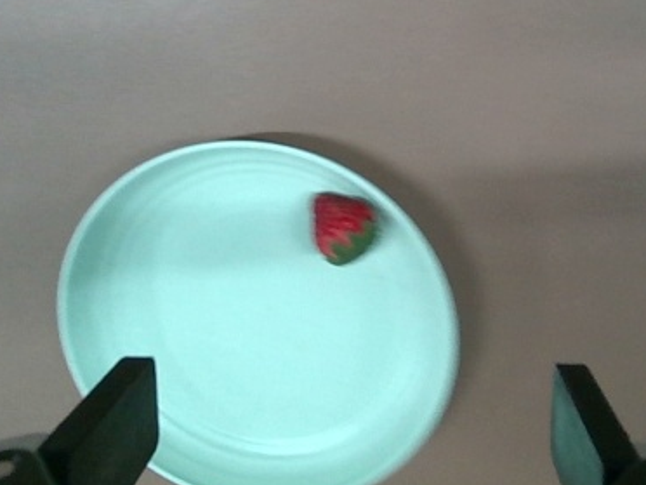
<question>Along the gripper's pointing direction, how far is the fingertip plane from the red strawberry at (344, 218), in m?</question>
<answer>Approximately 0.150 m.</answer>
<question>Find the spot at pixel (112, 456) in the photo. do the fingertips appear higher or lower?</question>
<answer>Higher.</answer>
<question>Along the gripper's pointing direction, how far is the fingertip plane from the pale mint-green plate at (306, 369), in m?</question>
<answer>Approximately 0.186 m.</answer>
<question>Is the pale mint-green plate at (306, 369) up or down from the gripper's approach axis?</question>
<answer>Down.</answer>
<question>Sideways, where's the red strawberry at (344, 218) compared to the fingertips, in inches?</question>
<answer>0.6 in to the left.</answer>
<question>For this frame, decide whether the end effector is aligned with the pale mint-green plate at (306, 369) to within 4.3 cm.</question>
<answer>No.</answer>
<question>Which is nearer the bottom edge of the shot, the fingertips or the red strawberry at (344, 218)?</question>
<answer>The fingertips.</answer>
